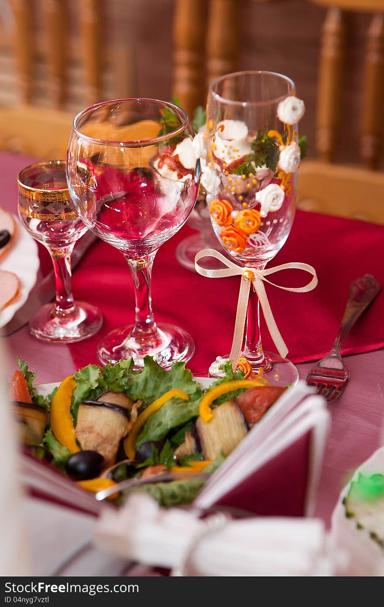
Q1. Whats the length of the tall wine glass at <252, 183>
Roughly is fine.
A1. 213 mm.

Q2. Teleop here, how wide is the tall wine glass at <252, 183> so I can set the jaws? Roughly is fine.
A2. 62 mm.

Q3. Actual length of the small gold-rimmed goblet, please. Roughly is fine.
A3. 142 mm.

